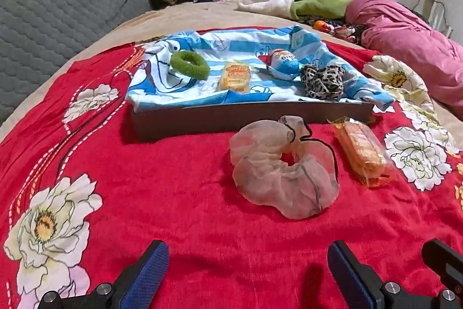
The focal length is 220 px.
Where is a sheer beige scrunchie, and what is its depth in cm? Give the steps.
Location: (282, 173)
Edge pixels: (275, 121), (293, 219)
Span in pixels = sqrt((293 - 275)**2 + (219 - 121)**2) = 100 px
True span ~ 7.6 cm
Depth = focal length * true span / span in pixels = 220 * 7.6 / 100 = 16.7 cm
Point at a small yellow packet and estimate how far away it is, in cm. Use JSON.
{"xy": [235, 77], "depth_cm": 26.3}
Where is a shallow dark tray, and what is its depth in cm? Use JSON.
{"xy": [247, 116], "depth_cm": 23.0}
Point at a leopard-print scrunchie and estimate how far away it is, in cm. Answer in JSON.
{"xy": [322, 80], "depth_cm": 24.3}
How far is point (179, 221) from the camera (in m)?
0.154
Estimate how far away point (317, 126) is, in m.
0.249
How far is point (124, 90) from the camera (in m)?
0.284
